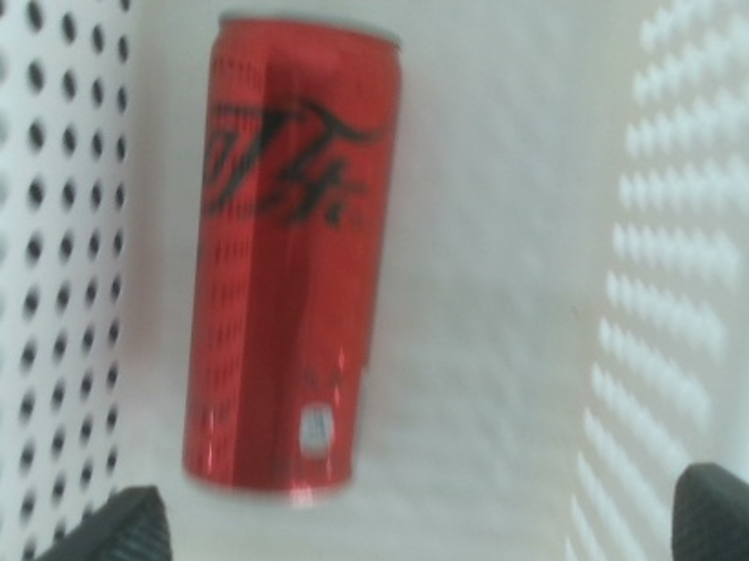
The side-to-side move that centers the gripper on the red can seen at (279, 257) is 3.6 cm left.
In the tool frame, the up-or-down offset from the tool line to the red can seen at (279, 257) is 0.9 cm up.
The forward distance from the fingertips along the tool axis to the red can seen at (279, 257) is 10.6 cm.
